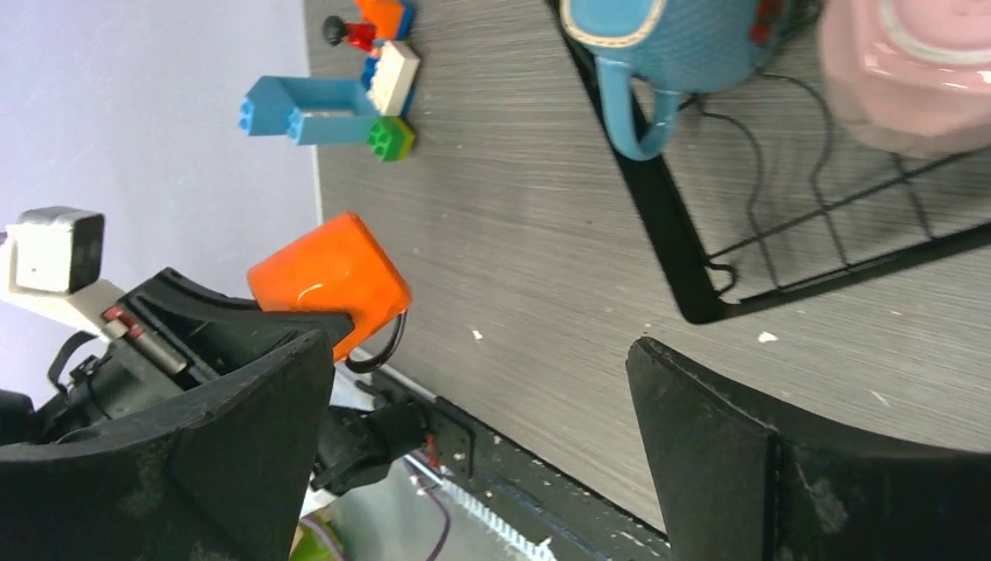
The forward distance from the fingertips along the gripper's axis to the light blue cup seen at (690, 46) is 13.4cm.
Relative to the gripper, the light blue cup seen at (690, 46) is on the right.
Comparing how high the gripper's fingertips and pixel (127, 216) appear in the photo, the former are lower.
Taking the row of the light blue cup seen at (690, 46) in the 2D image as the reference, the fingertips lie below it.
